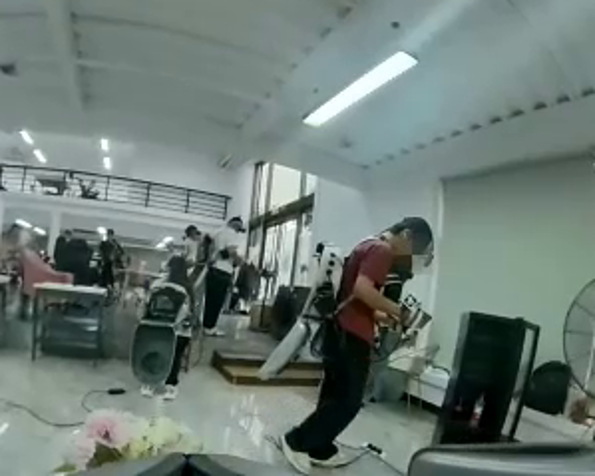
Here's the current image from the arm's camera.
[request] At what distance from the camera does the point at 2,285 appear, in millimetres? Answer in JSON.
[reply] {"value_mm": 1946}
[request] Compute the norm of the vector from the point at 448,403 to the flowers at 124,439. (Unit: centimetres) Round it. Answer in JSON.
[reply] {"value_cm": 248}
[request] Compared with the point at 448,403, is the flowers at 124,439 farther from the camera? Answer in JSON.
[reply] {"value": false}
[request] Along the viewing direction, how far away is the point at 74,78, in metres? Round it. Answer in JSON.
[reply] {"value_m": 2.11}
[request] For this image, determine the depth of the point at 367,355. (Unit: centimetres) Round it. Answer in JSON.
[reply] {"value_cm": 149}
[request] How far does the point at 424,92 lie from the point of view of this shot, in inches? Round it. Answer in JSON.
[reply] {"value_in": 109}
